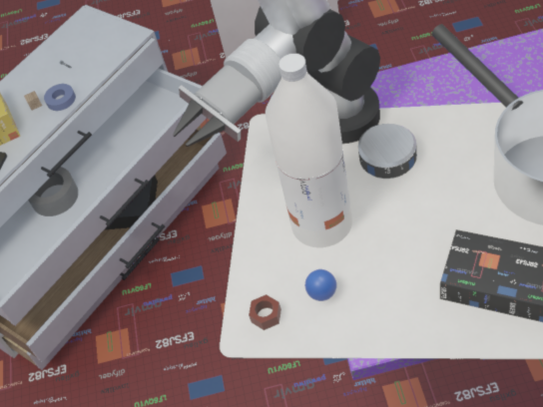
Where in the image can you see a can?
(387,151)

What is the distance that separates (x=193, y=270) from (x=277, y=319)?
1100 mm

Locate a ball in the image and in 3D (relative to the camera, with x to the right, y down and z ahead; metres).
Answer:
(320, 284), at (0.064, 0.106, 1.117)

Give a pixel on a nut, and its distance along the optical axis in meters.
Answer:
(267, 319), 1.120 meters

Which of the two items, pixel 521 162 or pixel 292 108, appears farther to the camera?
pixel 521 162

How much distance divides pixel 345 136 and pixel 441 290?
0.306 meters

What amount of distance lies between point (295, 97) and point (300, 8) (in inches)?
5.62

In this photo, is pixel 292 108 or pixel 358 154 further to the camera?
pixel 358 154

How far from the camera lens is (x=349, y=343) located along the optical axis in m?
1.102

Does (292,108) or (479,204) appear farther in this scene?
(479,204)

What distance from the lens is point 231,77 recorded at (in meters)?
1.101

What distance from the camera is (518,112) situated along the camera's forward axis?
3.947ft

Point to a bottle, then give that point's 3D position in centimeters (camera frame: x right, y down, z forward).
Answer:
(309,156), at (4.7, -5.8, 104.8)

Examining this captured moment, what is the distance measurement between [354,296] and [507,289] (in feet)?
0.650

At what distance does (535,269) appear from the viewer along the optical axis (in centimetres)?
108.1

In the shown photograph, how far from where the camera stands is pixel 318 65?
1.158 meters

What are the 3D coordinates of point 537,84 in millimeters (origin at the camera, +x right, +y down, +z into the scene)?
(409, -184, 1325)

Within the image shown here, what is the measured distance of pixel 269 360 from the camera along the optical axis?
2014 millimetres

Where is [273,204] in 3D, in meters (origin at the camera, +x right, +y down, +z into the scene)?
(0.004, 0.002, 1.261)

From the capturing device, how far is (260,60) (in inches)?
43.08

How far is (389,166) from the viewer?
1231 mm
